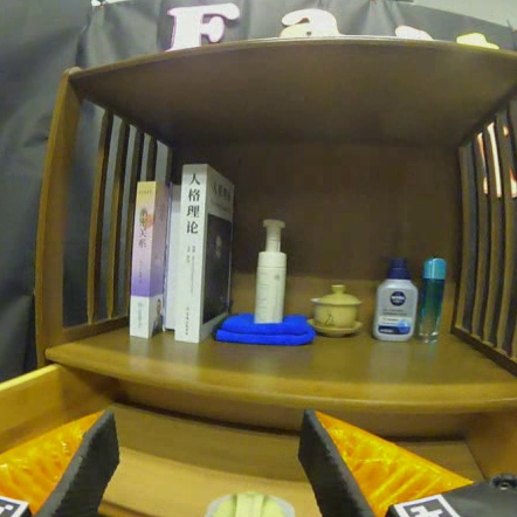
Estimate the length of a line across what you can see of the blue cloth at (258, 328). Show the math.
True span ≈ 13.1 cm
Opposite edges: (218, 328), (314, 330)
Span in the image = √((314 − 218)² + (330 − 328)²) = 96 px
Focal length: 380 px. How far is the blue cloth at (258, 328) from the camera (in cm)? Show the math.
Distance from the camera = focal length × true span ÷ span in the image = 380 × 13.1 ÷ 96 = 51.9 cm
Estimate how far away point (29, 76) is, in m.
0.988
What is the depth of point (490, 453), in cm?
27.9
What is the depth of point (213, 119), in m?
0.566
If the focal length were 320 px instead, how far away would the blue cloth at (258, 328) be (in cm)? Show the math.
Distance from the camera = focal length × true span ÷ span in the image = 320 × 13.1 ÷ 96 = 43.7 cm
